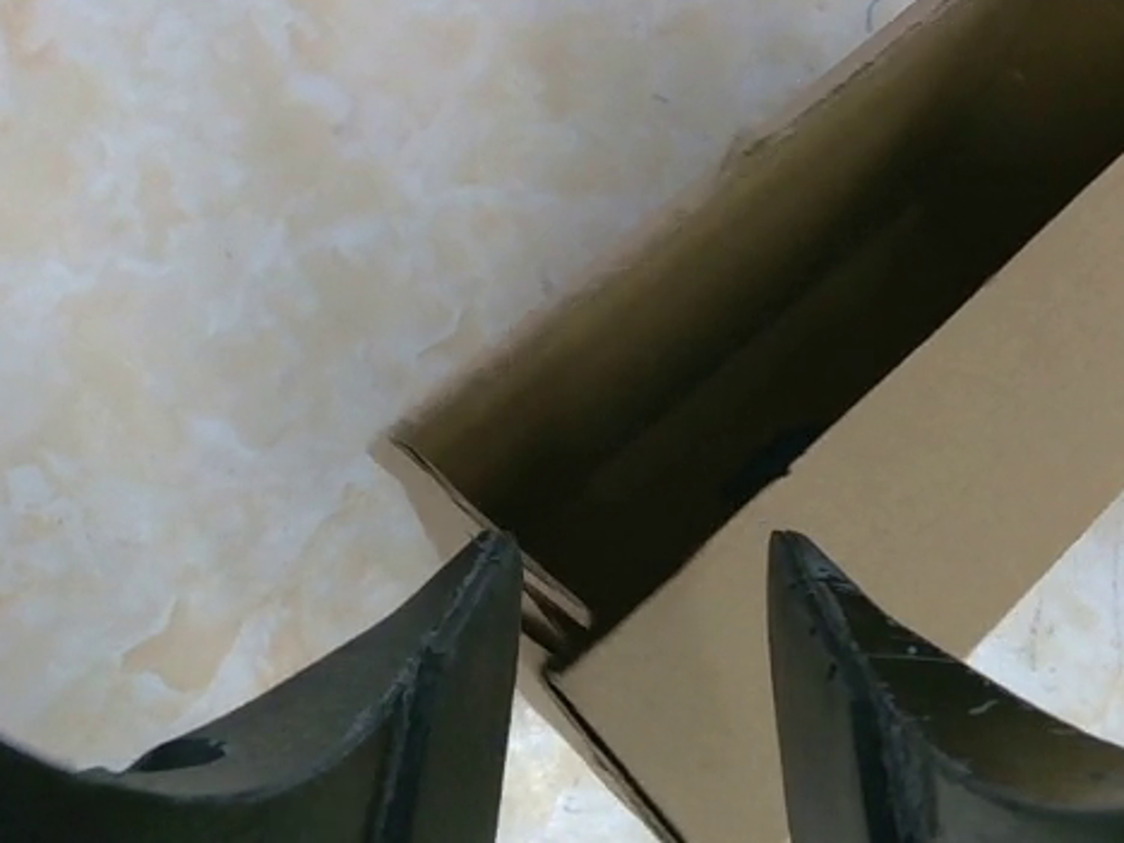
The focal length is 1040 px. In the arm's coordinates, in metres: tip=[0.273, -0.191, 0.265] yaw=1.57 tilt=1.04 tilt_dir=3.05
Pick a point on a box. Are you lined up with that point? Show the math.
Box: pixel (1067, 82)
Going straight down, the gripper lands at: (538, 583)
Error right in the image ≈ 0.154 m
Error up in the image ≈ 0.154 m
Image right, in the arm's axes = (cos(yaw), sin(yaw)) = (cos(1.57), sin(1.57)) = (0.001, 1.000)
Image up, in the arm's axes = (-sin(yaw), cos(yaw)) = (-1.000, 0.001)
Move = error right · image right + error up · image up = 0.154 · (0.001, 1.000) + 0.154 · (-1.000, 0.001) = (-0.154, 0.154) m
Target = tip + move = (0.273, -0.191) + (-0.154, 0.154) = (0.119, -0.037) m
Distance to move = √((-0.154)² + 0.154²) = 0.218 m
Lined up (within 0.02 m)? 0.218 ≥ 0.02, so no
